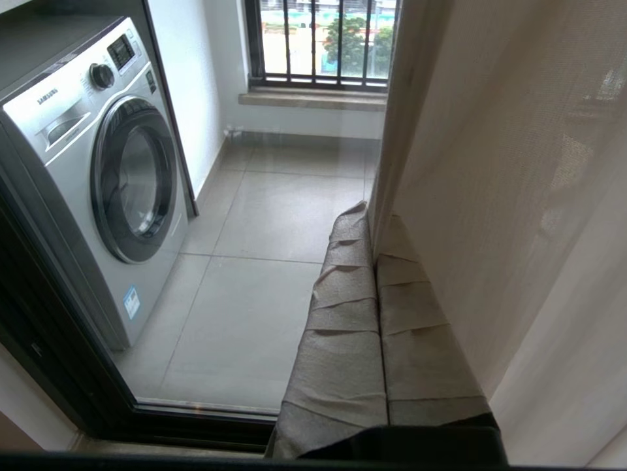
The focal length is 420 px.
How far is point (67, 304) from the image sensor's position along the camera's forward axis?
800mm

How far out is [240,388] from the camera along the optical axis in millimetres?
1122

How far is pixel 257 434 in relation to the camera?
0.985 metres

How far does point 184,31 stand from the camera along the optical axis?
1376mm

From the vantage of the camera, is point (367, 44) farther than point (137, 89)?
Yes

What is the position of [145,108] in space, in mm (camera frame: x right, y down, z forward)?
(-431, -330, 1112)

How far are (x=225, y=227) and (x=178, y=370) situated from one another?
0.546 metres

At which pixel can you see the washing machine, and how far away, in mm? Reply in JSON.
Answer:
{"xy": [103, 163], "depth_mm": 974}

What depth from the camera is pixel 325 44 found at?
65.83 inches

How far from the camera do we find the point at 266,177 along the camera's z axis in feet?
5.645

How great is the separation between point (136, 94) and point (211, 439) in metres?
0.870

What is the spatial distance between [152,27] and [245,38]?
1.732ft

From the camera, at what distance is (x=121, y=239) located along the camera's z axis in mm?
1056

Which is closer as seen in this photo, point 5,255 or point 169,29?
point 5,255

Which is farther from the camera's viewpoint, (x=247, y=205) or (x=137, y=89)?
(x=247, y=205)

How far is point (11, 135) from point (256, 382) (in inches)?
30.62

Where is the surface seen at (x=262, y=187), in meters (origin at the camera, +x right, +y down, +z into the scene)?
(-0.194, -0.189, 1.684)

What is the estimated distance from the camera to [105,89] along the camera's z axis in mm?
982
